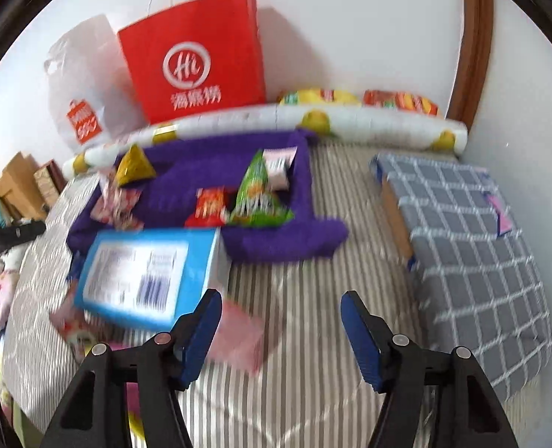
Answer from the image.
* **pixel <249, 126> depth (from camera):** 33.1 cm
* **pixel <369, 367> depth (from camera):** 6.7 cm
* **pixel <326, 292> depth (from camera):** 21.0 cm
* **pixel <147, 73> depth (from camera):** 28.9 cm
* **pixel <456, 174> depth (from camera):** 25.9 cm
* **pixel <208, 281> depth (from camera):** 16.3 cm
